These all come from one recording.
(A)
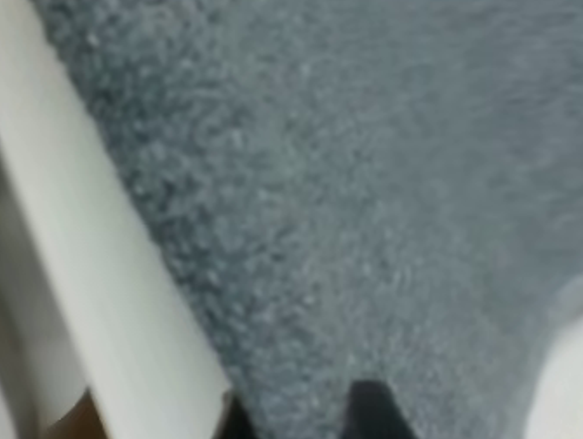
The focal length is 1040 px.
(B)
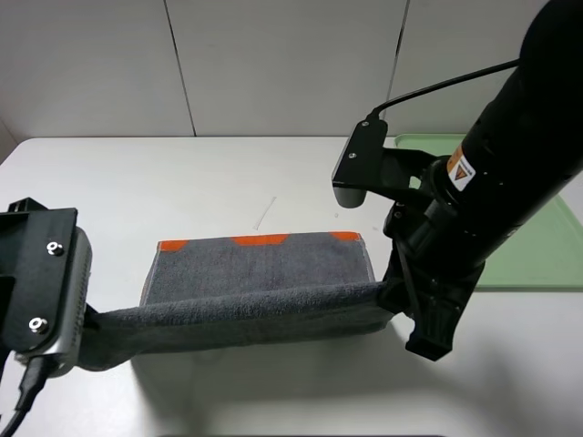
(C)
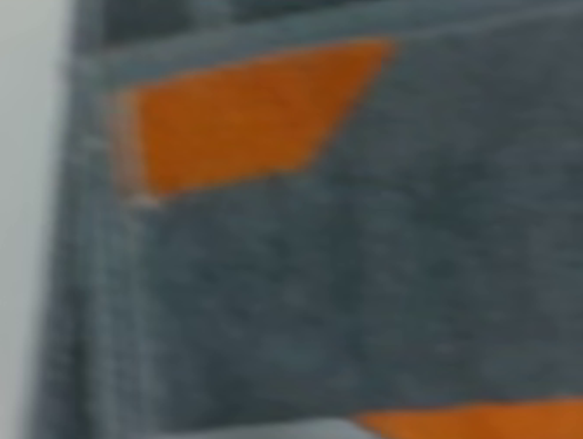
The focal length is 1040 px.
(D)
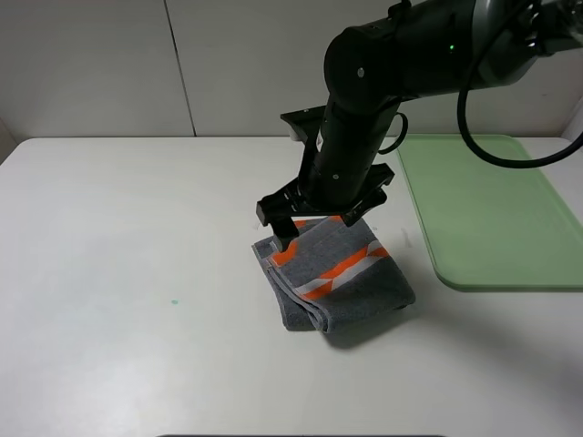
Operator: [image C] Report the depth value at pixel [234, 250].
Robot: 208 mm
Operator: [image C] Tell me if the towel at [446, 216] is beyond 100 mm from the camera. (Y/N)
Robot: Y
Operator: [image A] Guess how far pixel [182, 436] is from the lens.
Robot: 281 mm
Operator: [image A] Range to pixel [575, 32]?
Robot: 247 mm
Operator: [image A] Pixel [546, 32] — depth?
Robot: 246 mm
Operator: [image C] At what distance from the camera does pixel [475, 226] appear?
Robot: 201 mm
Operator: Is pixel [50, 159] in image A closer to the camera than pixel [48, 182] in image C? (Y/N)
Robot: N
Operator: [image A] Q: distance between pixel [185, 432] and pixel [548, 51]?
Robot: 135 mm
